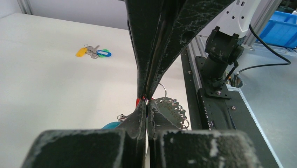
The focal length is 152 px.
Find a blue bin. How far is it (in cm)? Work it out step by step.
Position in the image: (280, 29)
Edge pixels: (276, 45), (282, 12)
Apparent size = √((282 - 276)² + (45 - 12)²) = 34 px
Real size ≈ 15.2 cm
Distance = focal length × real size / apparent size = 152 × 15.2 / 34 = 68.0 cm
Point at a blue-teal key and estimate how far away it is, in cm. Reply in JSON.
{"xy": [104, 53], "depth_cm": 48.8}
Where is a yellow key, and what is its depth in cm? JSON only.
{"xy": [81, 52], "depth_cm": 47.8}
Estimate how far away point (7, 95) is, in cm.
32.4
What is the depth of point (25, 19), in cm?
59.4
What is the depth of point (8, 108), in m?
0.302
